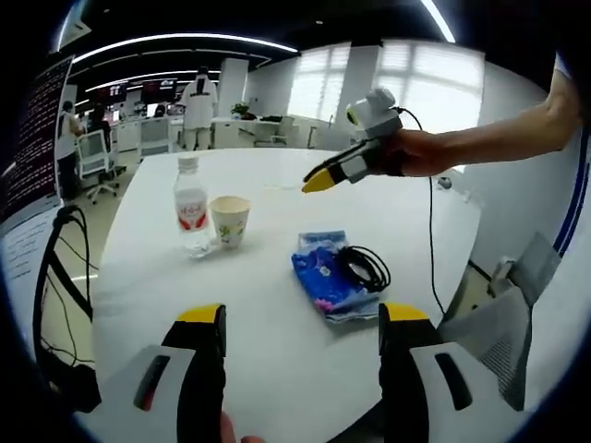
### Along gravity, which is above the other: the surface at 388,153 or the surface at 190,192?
The surface at 388,153 is higher.

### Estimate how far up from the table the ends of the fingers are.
The drop is 14.3 centimetres.

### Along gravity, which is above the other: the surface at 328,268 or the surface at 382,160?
The surface at 382,160 is higher.

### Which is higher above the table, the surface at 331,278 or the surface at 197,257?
It's the surface at 331,278.

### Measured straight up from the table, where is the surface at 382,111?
Its height is 28.2 centimetres.

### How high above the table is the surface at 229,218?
Its height is 7.3 centimetres.

